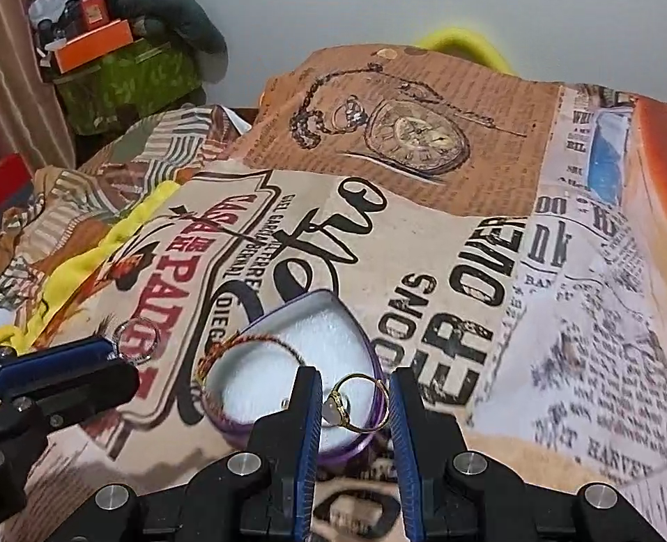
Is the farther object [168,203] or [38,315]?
[38,315]

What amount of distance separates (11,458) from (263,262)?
0.793 feet

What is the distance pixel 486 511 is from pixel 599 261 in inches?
12.26

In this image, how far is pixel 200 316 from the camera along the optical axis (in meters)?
0.299

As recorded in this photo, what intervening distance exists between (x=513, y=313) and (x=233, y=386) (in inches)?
7.33

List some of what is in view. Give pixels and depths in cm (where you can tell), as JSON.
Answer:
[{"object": "box", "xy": [293, 314], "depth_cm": 25.4}, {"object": "bracelet", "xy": [251, 345]}, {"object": "gold ring", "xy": [352, 401]}]

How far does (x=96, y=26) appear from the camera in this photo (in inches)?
44.16

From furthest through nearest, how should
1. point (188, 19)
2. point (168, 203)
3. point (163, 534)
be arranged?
1. point (188, 19)
2. point (168, 203)
3. point (163, 534)

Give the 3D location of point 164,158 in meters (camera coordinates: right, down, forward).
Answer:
(-0.403, -0.268, 0.949)

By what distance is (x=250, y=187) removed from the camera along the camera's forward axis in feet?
1.495

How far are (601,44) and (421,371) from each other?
121.4 centimetres

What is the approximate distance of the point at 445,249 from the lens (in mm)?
318

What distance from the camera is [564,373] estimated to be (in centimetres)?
21.3

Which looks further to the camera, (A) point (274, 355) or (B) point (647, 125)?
(B) point (647, 125)

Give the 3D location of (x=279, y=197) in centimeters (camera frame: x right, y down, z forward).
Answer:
(-5.5, -7.4, 42.9)

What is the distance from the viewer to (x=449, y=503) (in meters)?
0.070

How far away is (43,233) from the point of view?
72.9 cm

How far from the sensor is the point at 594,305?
0.259m
